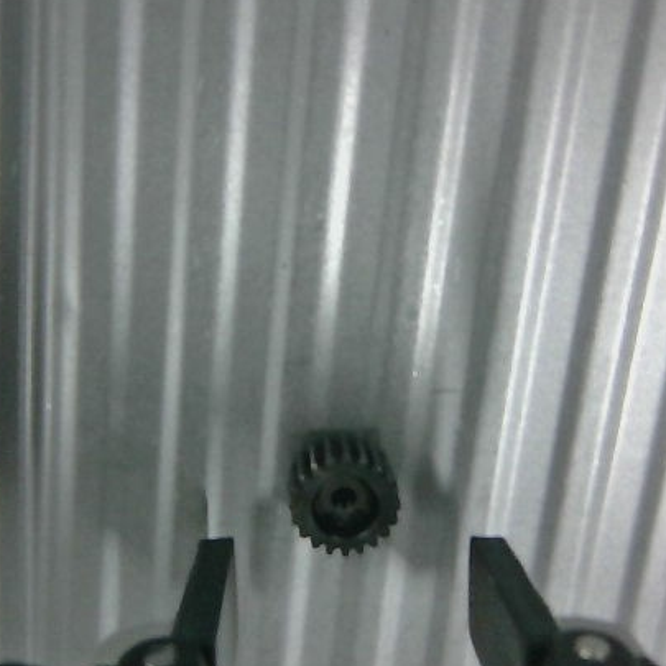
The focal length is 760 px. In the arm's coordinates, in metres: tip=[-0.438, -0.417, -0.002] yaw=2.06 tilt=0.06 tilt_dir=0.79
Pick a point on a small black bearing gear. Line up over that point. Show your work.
Small black bearing gear: at (344, 485)
Spot straight below the gripper: (350, 577)
Error right in the picture ≈ -0.002 m
Error up in the picture ≈ 0.025 m
Picture right, in the arm's axes = (cos(yaw), sin(yaw)) = (cos(2.06), sin(2.06)) = (-0.470, 0.883)
Picture up, in the arm's axes = (-sin(yaw), cos(yaw)) = (-0.883, -0.470)
Move = error right × picture right + error up × picture up = -0.002 × (-0.470, 0.883) + 0.025 × (-0.883, -0.470) = (-0.021, -0.014) m
Goal = tip + move = (-0.438, -0.417) + (-0.021, -0.014) = (-0.459, -0.431) m
Length of the move = √((-0.021)² + (-0.014)²) = 0.025 m
Lined up before the move (within 0.02 m)? 0.025 ≥ 0.02, so no
